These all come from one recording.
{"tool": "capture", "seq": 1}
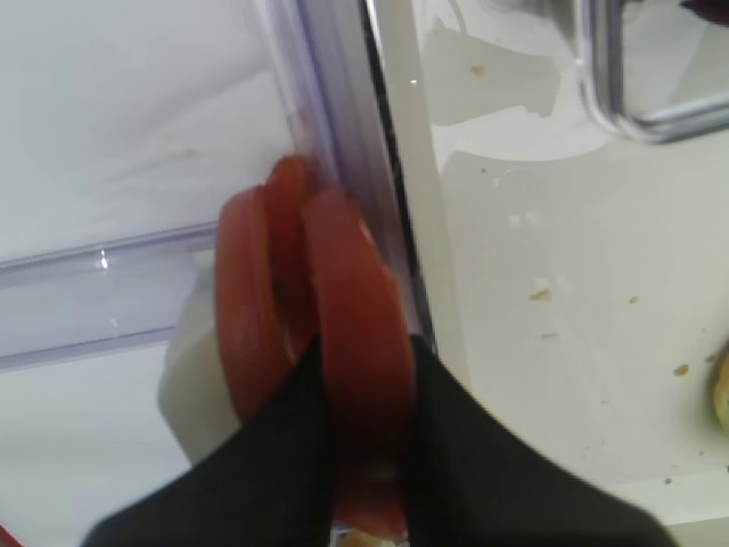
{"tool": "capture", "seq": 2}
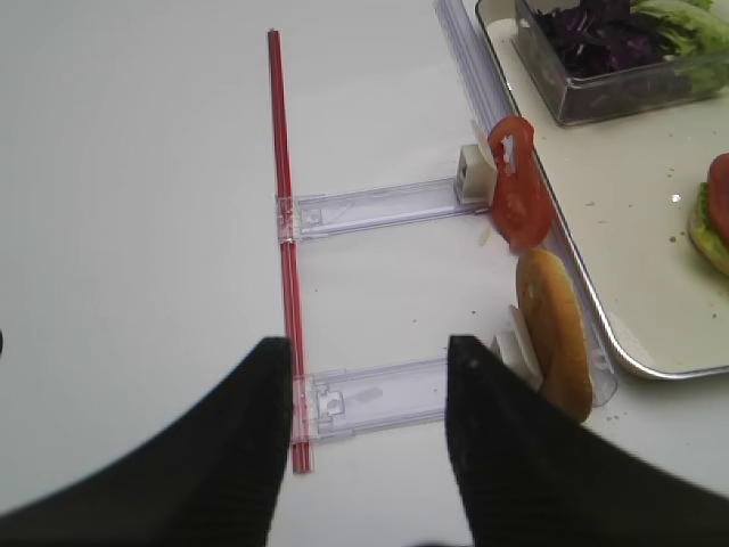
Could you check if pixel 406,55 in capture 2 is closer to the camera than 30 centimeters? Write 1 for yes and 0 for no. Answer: 0
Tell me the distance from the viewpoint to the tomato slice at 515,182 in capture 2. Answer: 37.9 centimeters.
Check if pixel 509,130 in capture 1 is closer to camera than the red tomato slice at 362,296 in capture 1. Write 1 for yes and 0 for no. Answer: 0
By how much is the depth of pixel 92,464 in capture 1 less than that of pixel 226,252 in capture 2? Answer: 19.6 centimeters.
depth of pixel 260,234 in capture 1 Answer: 10.8 centimeters.
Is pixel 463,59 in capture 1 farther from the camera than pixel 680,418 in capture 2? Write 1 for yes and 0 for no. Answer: 0
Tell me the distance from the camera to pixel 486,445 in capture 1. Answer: 7.5 centimeters.
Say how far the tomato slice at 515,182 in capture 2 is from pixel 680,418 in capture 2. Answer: 17.0 centimeters.
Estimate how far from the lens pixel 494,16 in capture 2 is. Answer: 51.1 centimeters.
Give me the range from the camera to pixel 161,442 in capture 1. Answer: 19.4 centimeters.
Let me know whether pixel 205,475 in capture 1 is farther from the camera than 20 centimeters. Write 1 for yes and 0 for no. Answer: 0
